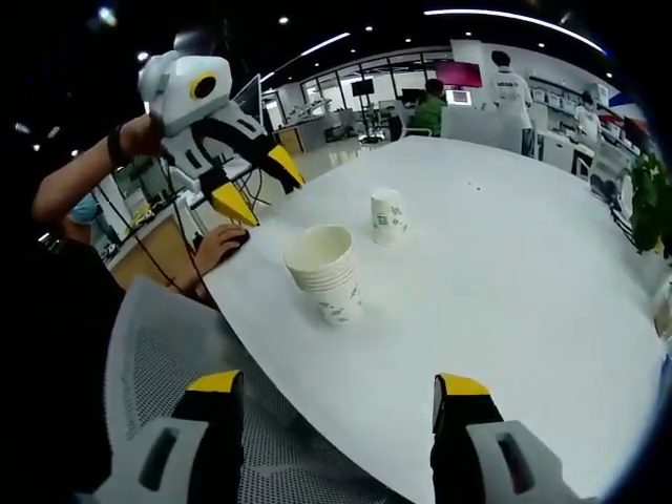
The distance between the lens and the white oval table @ (525, 273) is 252mm.
To fit around the single cup @ (387, 215), the fingers should spread 52mm.
